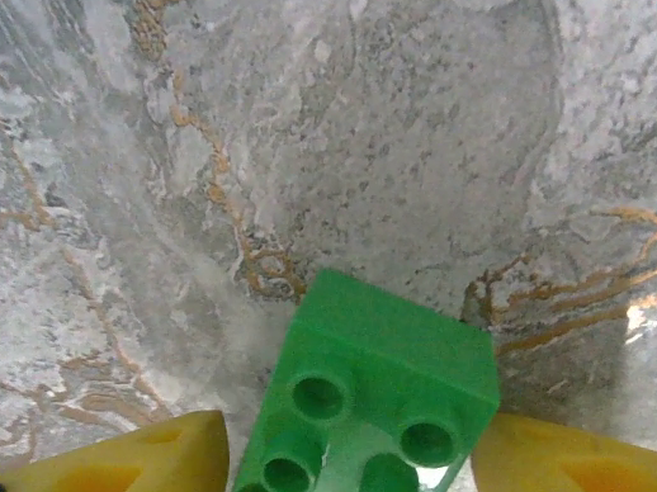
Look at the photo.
From the camera's point of view, which is nearer: the spot at pixel (145, 194) or the spot at pixel (543, 4)? -> spot at pixel (543, 4)
The green lego seen at (386, 346) is how far from the camera? Answer in centimeters. Number only. -> 7.1
Camera-to-spot at pixel (491, 348) range? Answer in centimeters. Number only. -> 8.0
Camera-to-spot at pixel (572, 42) range? Answer in centimeters. Number only. -> 6.6
The spot at pixel (145, 194) and the spot at pixel (543, 4): distance? Answer in centimeters. Number only. -> 7.1
Okay, the spot at pixel (118, 360) versus the spot at pixel (311, 346): which one's closer to the camera? -> spot at pixel (311, 346)
The spot at pixel (343, 293) is how far from the camera? Answer in centimeters. Number only. -> 8.0
Say how far the spot at pixel (343, 293) is from the green lego seen at (386, 346). Answer in centimeters. Number only. -> 1.3
